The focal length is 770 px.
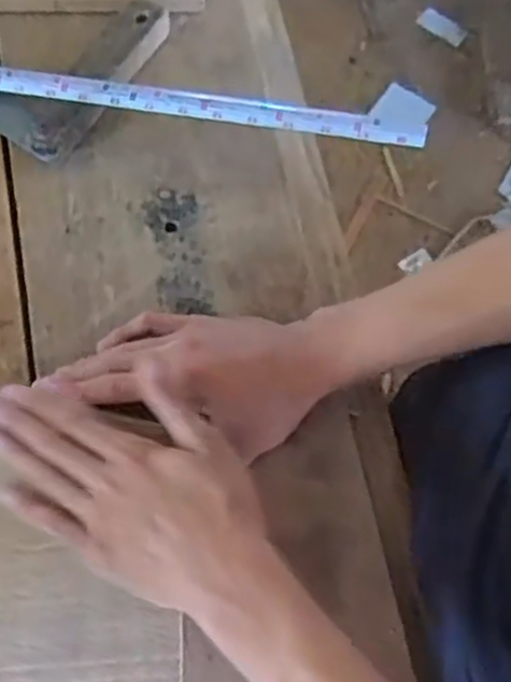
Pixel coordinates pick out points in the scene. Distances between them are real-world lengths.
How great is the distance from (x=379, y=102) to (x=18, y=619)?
1.321 m

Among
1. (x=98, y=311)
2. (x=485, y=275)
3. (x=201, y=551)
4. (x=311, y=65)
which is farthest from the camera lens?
(x=311, y=65)

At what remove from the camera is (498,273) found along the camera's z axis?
0.460m

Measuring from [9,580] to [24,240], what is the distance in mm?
245

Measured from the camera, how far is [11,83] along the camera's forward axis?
0.544m

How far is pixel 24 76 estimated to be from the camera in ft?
1.791

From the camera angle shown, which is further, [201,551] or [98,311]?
[98,311]

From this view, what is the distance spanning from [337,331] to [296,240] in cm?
10.8

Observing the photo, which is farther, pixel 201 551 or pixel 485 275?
pixel 485 275

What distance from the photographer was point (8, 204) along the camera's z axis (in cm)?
54.9

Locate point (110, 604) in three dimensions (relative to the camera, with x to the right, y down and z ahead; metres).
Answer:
(-0.085, 0.151, 0.441)

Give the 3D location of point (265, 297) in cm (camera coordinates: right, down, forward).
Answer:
(0.4, -3.1, 55.0)

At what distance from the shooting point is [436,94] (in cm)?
160.0

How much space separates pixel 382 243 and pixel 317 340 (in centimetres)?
106.0

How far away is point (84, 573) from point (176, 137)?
1.023 feet

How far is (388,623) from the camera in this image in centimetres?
47.6

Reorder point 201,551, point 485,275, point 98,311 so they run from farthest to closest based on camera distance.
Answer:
1. point 98,311
2. point 485,275
3. point 201,551

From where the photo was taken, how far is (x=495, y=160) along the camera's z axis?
5.144 ft

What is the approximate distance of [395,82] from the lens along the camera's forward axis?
1.564 metres

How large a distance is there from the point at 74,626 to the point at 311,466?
176mm

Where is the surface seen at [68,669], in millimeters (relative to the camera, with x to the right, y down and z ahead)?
(-107, 185, 431)

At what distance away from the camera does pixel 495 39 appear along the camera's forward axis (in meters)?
1.641
